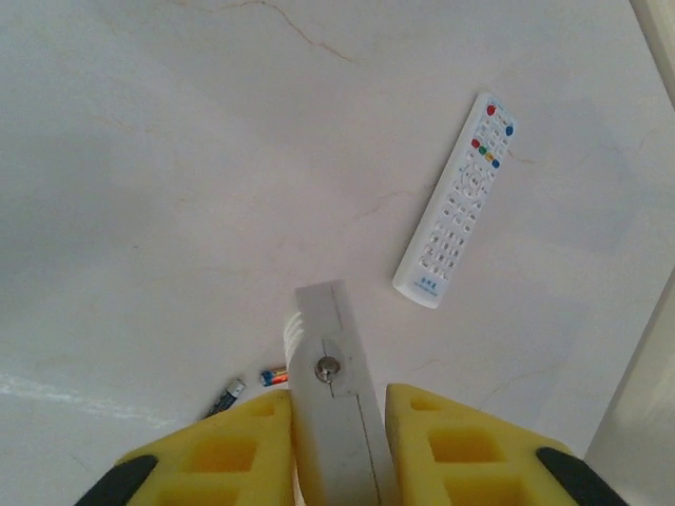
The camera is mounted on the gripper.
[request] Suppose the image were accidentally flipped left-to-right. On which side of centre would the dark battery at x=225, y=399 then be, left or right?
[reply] right
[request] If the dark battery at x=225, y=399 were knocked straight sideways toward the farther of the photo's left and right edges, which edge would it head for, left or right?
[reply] right
